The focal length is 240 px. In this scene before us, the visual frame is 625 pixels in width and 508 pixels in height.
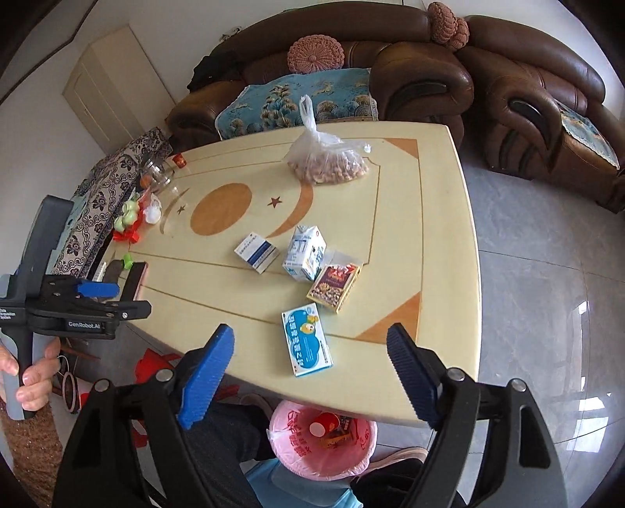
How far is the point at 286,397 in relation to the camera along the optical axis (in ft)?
1.182

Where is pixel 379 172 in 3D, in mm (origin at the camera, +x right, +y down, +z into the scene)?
(169, -219, 533)

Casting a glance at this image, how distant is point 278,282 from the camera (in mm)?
458

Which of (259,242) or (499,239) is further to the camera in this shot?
(499,239)

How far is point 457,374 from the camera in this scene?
70 millimetres

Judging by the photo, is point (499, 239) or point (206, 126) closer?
point (499, 239)

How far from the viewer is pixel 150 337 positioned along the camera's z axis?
0.497 meters

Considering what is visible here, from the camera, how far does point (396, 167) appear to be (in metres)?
0.529

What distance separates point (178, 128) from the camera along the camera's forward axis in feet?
4.408

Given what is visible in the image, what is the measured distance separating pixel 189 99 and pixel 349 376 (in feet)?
5.886

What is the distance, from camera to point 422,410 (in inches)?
2.71

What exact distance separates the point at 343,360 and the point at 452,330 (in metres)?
0.184

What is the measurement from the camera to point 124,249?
2.321 ft

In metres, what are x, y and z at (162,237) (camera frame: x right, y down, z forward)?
(-0.463, -0.082, 0.652)

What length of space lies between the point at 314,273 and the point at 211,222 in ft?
1.165

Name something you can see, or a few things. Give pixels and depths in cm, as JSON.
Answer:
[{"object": "pink-lined trash bin", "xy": [363, 457], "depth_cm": 39.8}, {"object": "blue cartoon medicine box", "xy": [307, 341], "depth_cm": 36.4}]

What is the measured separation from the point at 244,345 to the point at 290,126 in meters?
1.097

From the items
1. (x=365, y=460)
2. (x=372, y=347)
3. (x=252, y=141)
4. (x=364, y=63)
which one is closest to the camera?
(x=372, y=347)
